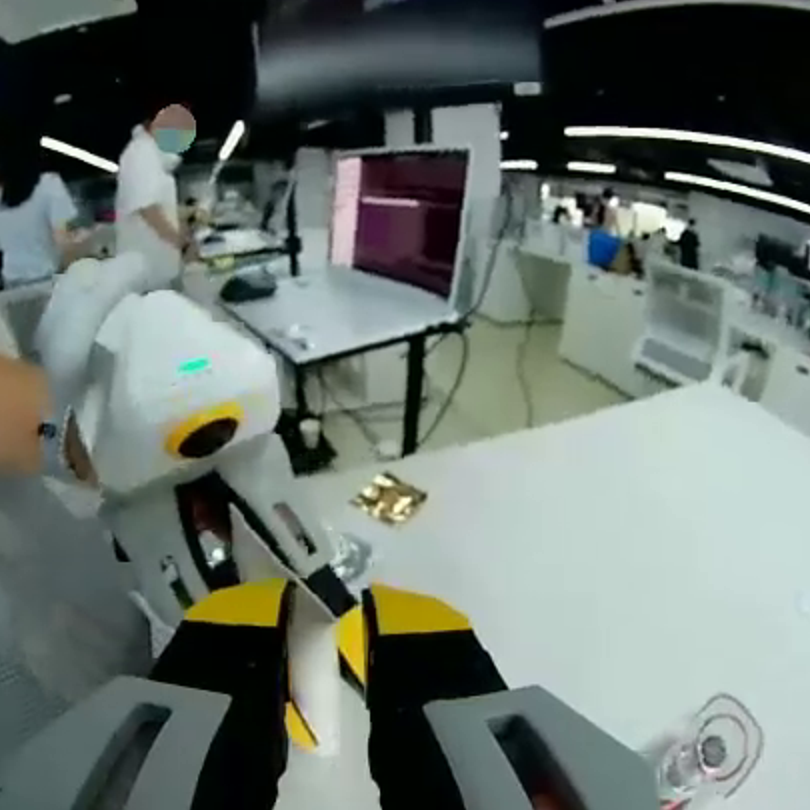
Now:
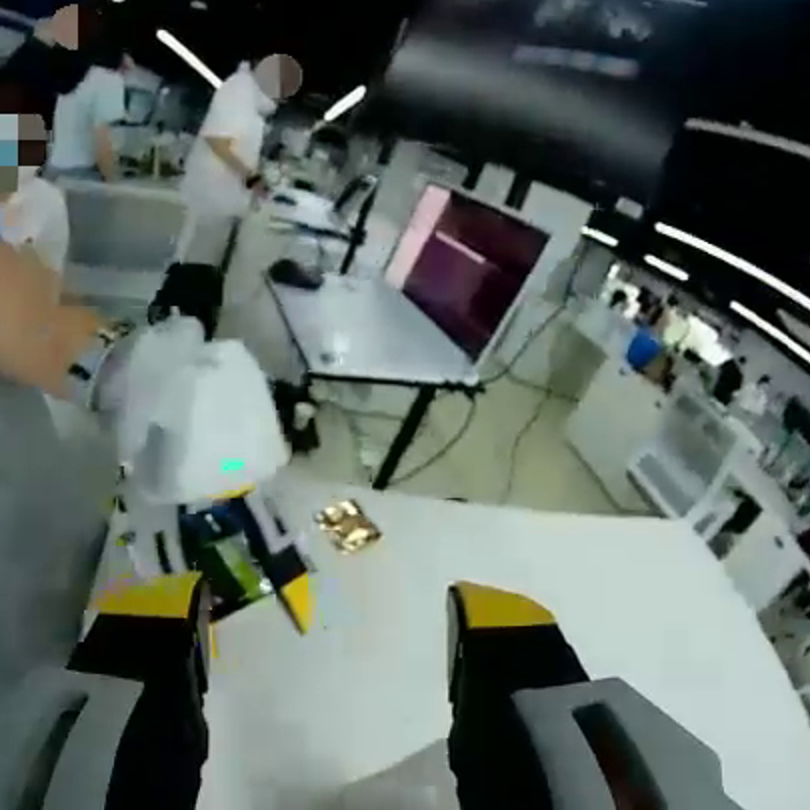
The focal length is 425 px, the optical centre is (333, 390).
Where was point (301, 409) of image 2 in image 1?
[306, 426]
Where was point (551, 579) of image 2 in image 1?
[608, 473]
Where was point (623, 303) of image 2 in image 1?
[565, 215]
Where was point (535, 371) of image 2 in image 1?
[509, 308]
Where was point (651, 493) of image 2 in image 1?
[665, 373]
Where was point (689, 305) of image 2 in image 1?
[627, 193]
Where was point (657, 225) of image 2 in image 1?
[566, 129]
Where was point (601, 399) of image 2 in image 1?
[581, 309]
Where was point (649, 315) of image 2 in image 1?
[594, 216]
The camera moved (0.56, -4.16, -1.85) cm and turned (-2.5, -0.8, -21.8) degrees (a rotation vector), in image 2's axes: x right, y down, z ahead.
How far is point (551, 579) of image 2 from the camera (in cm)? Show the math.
Match in image 1: (608, 473)
Lens distortion: too large to triangulate
Estimated depth ≈ 47.3 cm
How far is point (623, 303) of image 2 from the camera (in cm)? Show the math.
Match in image 1: (565, 215)
Lens distortion: too large to triangulate
Estimated depth ≈ 375.2 cm
